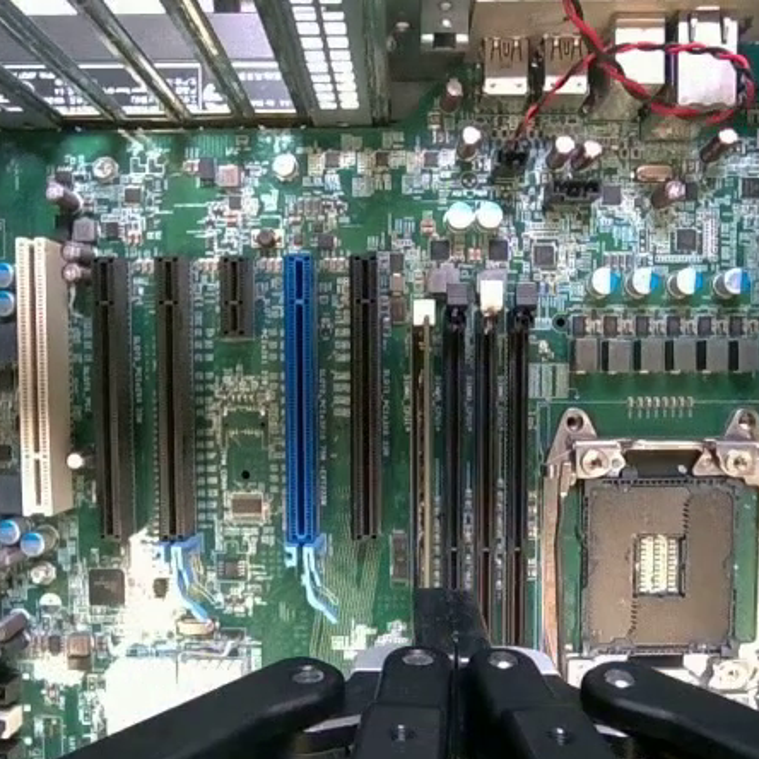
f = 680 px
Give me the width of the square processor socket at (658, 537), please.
Roughly 48 millimetres
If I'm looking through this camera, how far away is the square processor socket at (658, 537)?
Roughly 218 millimetres
